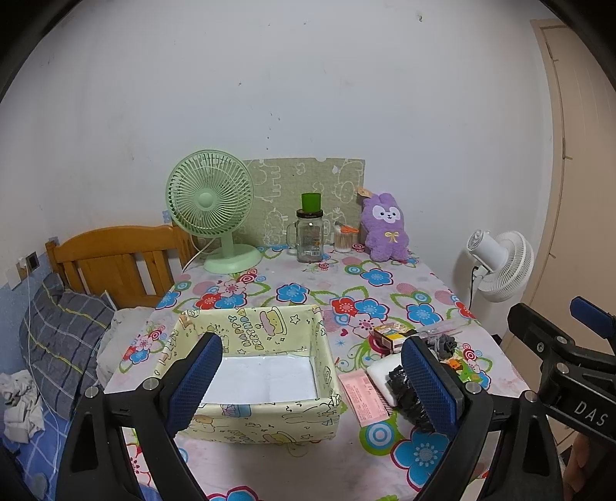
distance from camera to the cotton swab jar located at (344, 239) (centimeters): 70.9
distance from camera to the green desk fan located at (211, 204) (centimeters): 48.3
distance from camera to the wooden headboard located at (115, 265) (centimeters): 72.2
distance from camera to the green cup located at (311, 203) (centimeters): 60.6
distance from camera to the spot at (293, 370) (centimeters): 32.2
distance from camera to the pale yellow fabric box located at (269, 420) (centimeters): 19.1
